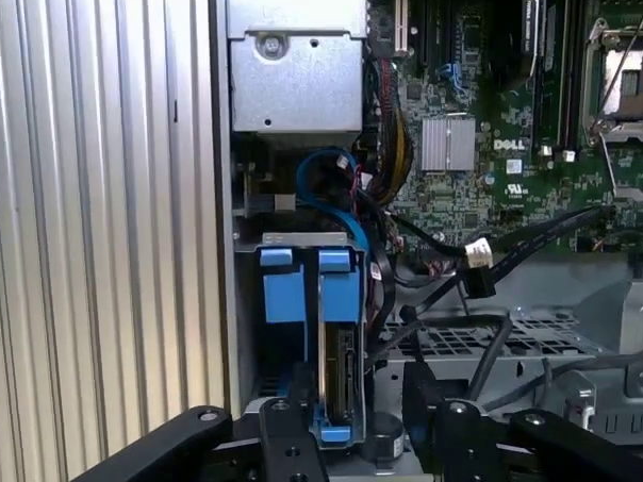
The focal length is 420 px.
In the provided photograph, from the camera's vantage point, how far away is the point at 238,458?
0.328 feet

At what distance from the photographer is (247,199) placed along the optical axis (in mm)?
230

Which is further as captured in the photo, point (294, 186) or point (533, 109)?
point (533, 109)

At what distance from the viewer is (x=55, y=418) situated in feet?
1.285

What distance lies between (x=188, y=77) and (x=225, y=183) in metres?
0.206

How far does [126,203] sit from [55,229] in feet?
0.217

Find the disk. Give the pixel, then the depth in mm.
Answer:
(342,361), 234 mm

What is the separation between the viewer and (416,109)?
344 millimetres

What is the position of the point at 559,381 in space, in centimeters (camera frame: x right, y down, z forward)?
(15.1, 8.9, 26.1)

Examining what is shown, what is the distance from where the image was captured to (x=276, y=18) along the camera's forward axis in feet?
0.644

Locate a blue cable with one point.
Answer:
[303,180]

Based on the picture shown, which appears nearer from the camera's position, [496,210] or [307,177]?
[307,177]

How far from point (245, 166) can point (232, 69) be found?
0.051 metres

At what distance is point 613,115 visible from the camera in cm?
34.6

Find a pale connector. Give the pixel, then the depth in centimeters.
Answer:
(477, 253), 23.6 centimeters

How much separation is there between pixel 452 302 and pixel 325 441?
0.198 meters

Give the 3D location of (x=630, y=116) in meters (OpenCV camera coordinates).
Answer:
(0.258, -0.104, 0.345)

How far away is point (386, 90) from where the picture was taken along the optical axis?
270mm

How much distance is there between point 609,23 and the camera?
0.339m
